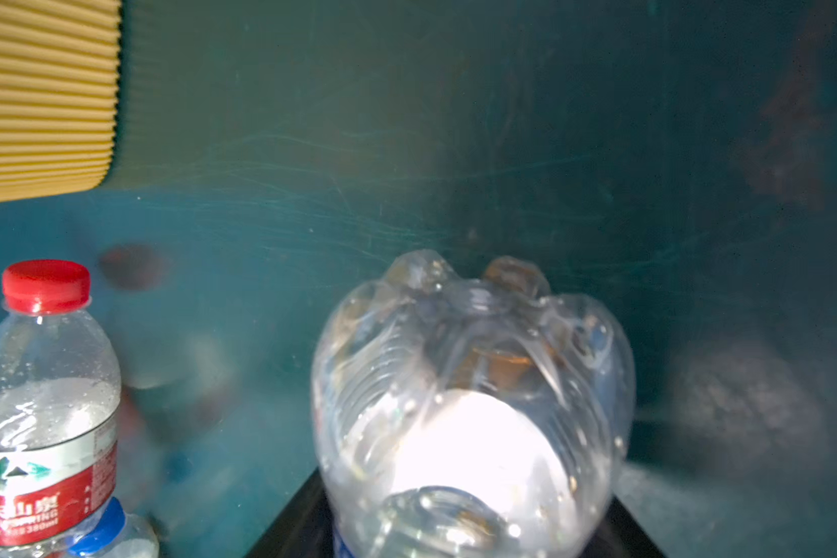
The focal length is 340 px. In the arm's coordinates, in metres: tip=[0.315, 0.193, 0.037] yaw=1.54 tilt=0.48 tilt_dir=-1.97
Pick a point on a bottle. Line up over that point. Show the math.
Bottle: pixel (40, 399)
Spot straight below the gripper: (467, 414)
Offset right in the image: about -0.227 m
Offset up in the image: about -0.036 m, after correcting for the viewing angle (in raw pixels, the point is above the landing spot)
Image right, in the arm's axes = (cos(yaw), sin(yaw)) = (cos(1.54), sin(1.54)) = (0.031, 1.000)
Image up, in the arm's axes = (-sin(yaw), cos(yaw)) = (-1.000, 0.031)
Move = offset right * image right + offset up * image up = -0.227 * (0.031, 1.000) + (-0.036) * (-1.000, 0.031) = (0.029, -0.228) m
Goal = tip + move = (0.315, 0.193) + (0.029, -0.228) = (0.344, -0.035) m
Length of the move = sqrt(0.029^2 + (-0.228)^2) = 0.230 m
Lined up already (within 0.02 m)? 0.230 >= 0.02, so no
